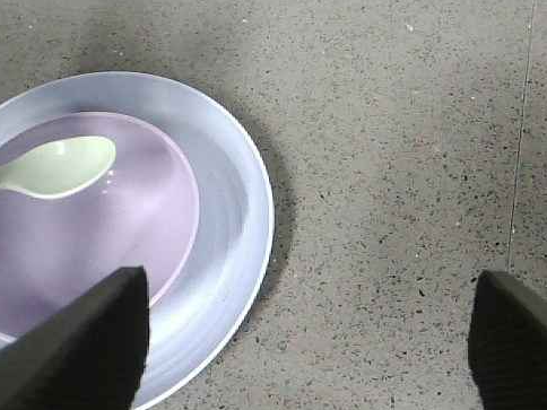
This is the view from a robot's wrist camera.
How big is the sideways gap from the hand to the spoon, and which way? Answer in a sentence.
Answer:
With respect to the gripper tips, the lateral displacement of the spoon is 15.3 cm left.
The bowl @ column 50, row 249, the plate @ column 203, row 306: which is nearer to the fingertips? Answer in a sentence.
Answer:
If you compare the bowl @ column 50, row 249 and the plate @ column 203, row 306, the one nearest the gripper jaws is the plate.
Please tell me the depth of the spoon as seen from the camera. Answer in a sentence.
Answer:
The spoon lies at roughly 33.9 cm from the camera.
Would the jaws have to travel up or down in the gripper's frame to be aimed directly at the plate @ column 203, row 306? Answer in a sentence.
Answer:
To aim directly at the plate @ column 203, row 306, the end effector must shift, in its own frame, down.
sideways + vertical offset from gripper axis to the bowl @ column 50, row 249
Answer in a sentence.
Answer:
To center the bowl @ column 50, row 249 on the tool axis, the gripper moves 15.2 cm left and 8.9 cm down.
